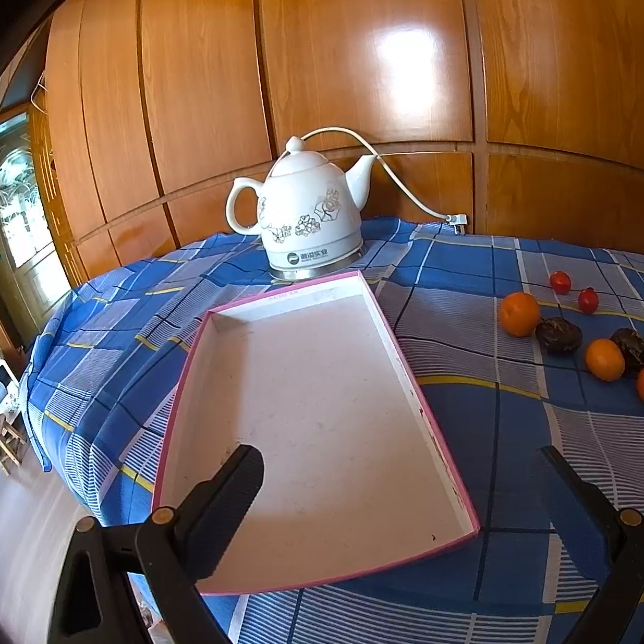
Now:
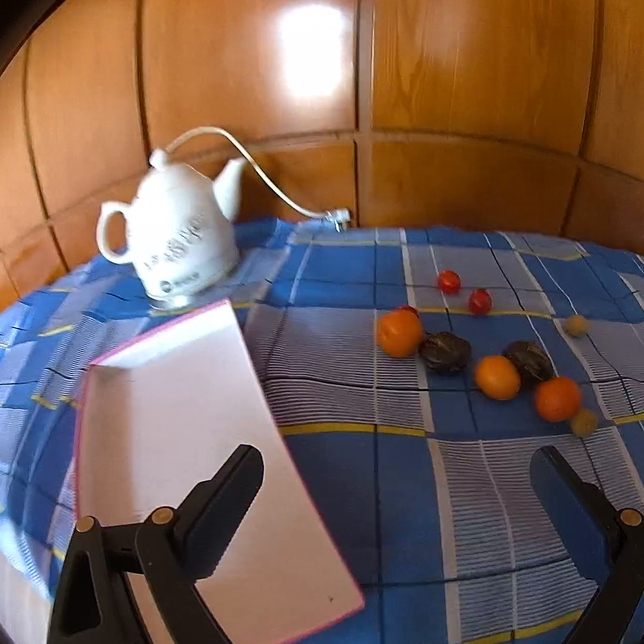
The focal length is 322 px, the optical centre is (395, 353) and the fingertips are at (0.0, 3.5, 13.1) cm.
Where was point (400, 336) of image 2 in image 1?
[521, 314]
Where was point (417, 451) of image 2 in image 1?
[534, 411]
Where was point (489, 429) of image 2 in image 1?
[596, 404]
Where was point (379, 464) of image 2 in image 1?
[500, 417]
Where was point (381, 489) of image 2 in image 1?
[501, 437]
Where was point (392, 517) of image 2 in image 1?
[507, 465]
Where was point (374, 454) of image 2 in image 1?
[496, 408]
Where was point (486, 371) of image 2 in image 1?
[596, 351]
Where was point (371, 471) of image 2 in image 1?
[492, 422]
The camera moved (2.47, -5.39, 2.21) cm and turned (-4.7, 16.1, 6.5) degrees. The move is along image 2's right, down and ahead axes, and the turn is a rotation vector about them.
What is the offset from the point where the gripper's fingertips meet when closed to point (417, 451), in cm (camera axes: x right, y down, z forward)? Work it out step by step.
In image 1: (534, 411)
Lens distortion: small
Corrected for the turn = (534, 411) rotated by (4.7, -16.1, -6.5) degrees = (439, 371)
Disparity in y = 371 - 451 = -80 px
Pixels from centre = 371 - 353 = 18 px
Depth = (focal length · move down - pixels from centre · move ahead) / disparity = (322 · (-5.39) - 18 · 2.21) / (-80) = (-1735.58 - 39.78) / (-80) = -1775.36 / (-80) = 22.2 cm
Right of the camera ≈ 1.6 cm
Down from the camera ≈ 7.0 cm
Offset = (right, down, depth) - fingertips = (1.6, 7.0, 22.2) - (0.0, 3.5, 13.1) = (1.6, 3.5, 9.1) cm
Would closing now pinch that exact spot? no
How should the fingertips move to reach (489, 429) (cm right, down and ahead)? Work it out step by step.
In image 1: (596, 404)
Lens distortion: large, but it mostly cancels out here
Corrected for the turn = (596, 404) rotated by (4.7, -16.1, -6.5) degrees = (488, 357)
Disparity in y = 357 - 429 = -72 px
Pixels from centre = 357 - 353 = 4 px
Depth = (focal length · move down - pixels from centre · move ahead) / disparity = (322 · (-5.39) - 4 · 2.21) / (-72) = (-1735.58 - 8.84) / (-72) = -1744.42 / (-72) = 24.2 cm
Right of the camera ≈ 7.5 cm
Down from the camera ≈ 6.1 cm
Offset = (right, down, depth) - fingertips = (7.5, 6.1, 24.2) - (0.0, 3.5, 13.1) = (7.5, 2.6, 11.1) cm
Would closing now pinch that exact spot? no
